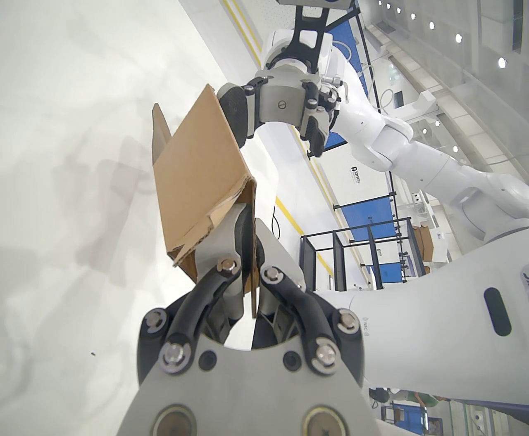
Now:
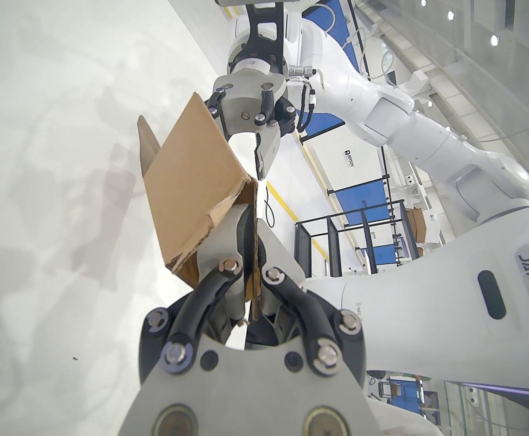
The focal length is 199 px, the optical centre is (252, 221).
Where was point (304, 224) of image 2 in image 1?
[309, 238]
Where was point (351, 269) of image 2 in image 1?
[356, 286]
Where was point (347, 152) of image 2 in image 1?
[354, 168]
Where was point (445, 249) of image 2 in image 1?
[451, 266]
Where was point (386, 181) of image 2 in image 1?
[392, 199]
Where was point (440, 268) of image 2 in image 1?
[447, 284]
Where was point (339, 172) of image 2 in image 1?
[346, 187]
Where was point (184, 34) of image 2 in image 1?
[206, 55]
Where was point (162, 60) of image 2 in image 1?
[186, 78]
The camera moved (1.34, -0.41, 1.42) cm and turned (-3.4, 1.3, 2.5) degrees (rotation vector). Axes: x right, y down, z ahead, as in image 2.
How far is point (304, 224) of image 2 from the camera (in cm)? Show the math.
Match in image 1: (309, 238)
Lens distortion: small
With the camera's turn undone = (309, 238) rotated by (3.4, -1.3, -2.5) degrees = (304, 224)
Shift in x = 304 − 304 = 0 px, too small to triangulate
Estimated depth ≈ 243.8 cm
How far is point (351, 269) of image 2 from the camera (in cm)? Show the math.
Match in image 1: (356, 286)
Lens distortion: small
With the camera's turn undone = (356, 286) rotated by (3.4, -1.3, -2.5) degrees = (351, 268)
Shift in y = 268 − 269 = -1 px, too small to triangulate
Estimated depth ≈ 358.3 cm
